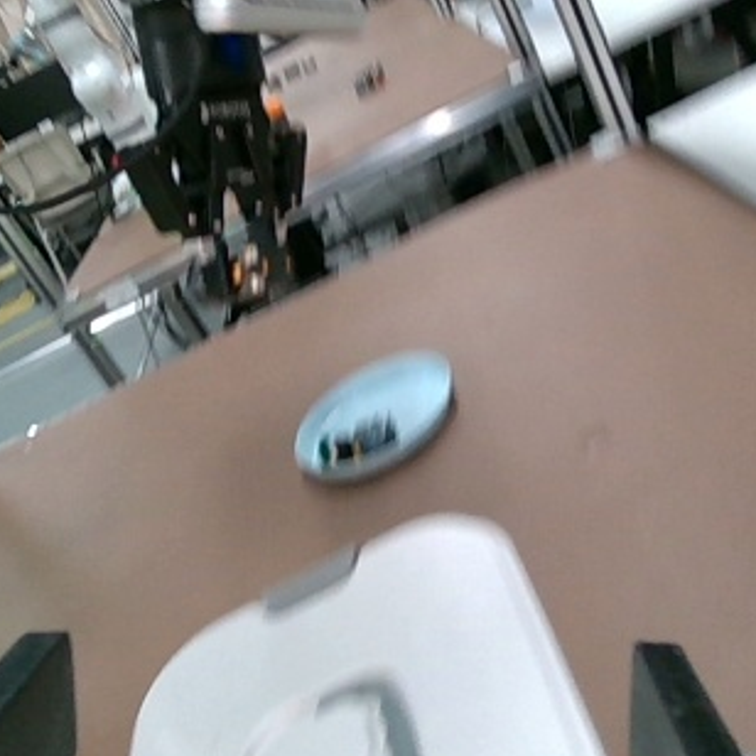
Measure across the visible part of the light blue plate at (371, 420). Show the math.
Physical span ≈ 18.4 cm
Edges: (299, 464), (452, 376)
Span in the image = √((452 − 299)² + (464 − 376)²) = 177 px
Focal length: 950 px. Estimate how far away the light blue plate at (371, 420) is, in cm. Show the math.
Distance from the camera = focal length × physical span / span in the image = 950 × 18.4 / 177 = 98.8 cm
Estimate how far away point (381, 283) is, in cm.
136.4
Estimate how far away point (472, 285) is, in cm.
121.8
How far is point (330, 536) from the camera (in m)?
0.883
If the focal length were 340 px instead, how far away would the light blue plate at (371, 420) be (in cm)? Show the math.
Distance from the camera = focal length × physical span / span in the image = 340 × 18.4 / 177 = 35.3 cm
